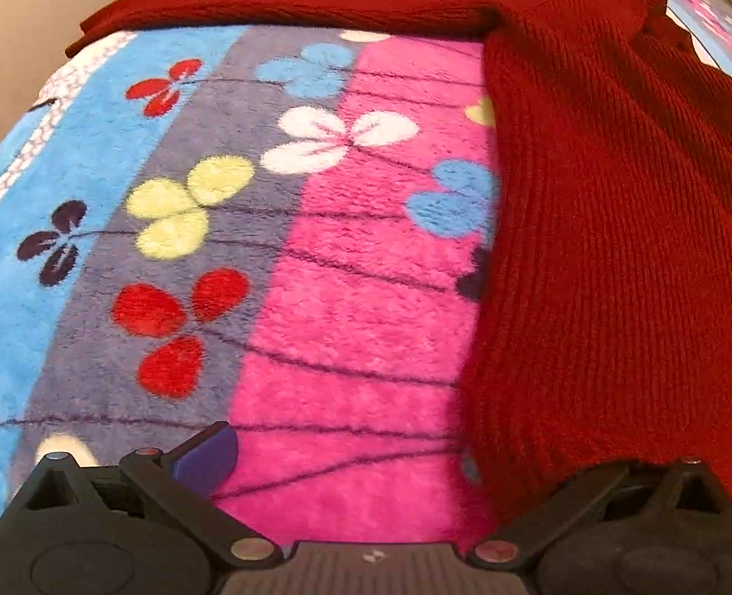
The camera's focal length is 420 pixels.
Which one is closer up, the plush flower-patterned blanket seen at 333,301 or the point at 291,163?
the plush flower-patterned blanket seen at 333,301
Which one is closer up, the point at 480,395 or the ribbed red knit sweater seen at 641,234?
the point at 480,395
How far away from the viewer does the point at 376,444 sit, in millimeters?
146 mm
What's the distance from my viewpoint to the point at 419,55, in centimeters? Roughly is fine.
26 cm
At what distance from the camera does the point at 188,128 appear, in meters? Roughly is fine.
0.21 m
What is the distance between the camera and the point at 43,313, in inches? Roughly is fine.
6 in
